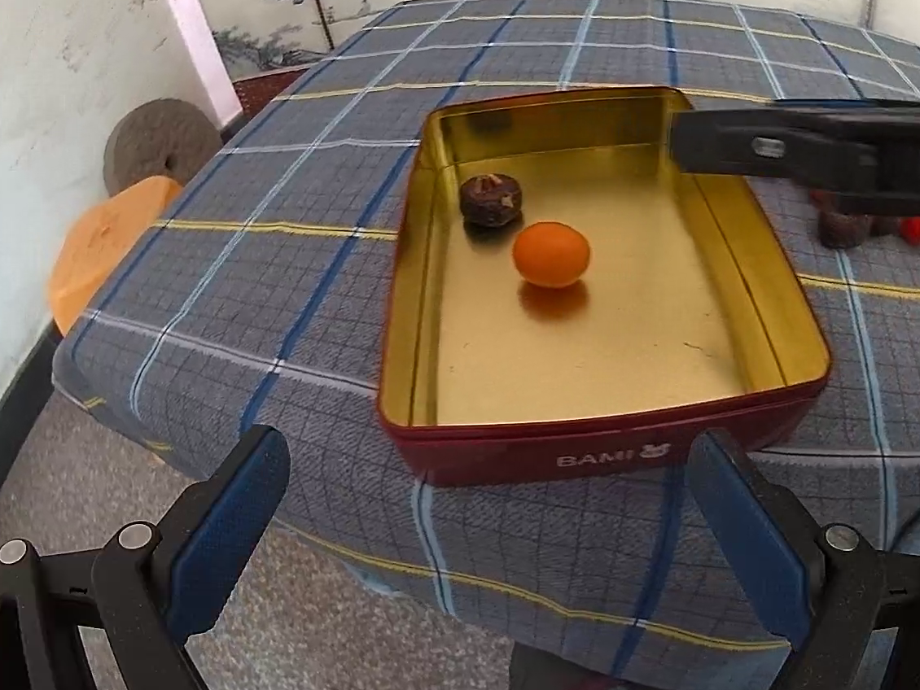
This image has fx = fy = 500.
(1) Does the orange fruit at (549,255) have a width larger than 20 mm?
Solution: Yep
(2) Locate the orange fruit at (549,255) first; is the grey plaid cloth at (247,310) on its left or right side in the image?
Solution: Left
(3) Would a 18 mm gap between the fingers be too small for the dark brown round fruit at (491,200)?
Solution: Yep
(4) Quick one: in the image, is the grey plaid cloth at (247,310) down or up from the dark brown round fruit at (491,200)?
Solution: Down
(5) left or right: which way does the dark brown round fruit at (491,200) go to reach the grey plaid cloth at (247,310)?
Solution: Left
